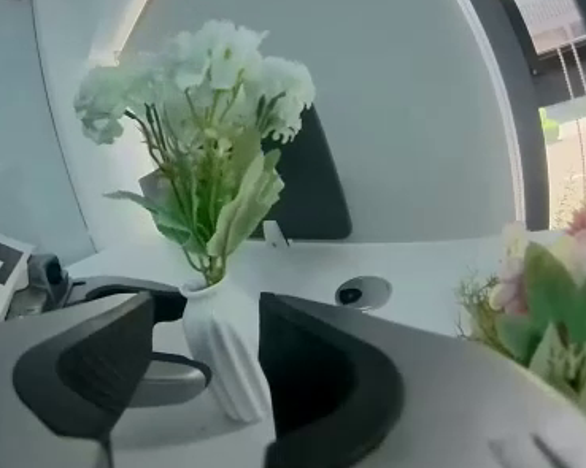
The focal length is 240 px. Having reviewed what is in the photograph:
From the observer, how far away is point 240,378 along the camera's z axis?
162mm

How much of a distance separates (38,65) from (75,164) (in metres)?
0.580

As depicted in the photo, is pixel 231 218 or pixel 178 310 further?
pixel 178 310

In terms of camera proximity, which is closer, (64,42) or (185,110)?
(185,110)

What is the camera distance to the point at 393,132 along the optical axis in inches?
17.53

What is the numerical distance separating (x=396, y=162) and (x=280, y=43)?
362 mm

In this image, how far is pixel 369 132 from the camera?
0.468 metres

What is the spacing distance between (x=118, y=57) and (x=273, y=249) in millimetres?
1288

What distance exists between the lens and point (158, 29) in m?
0.583

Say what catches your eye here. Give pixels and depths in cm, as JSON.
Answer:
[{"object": "vase", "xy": [226, 352], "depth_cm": 15.3}]

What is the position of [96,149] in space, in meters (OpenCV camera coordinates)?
(-0.897, -0.367, 0.810)

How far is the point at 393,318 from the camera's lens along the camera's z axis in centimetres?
25.7

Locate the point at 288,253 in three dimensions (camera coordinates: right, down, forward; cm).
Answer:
(-0.8, 3.5, 46.0)

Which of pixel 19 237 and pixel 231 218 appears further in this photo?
pixel 19 237

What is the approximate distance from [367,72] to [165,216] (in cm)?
46.4

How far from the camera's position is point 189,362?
0.133 m

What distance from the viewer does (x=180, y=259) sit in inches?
22.50

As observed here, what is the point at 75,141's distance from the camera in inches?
28.72
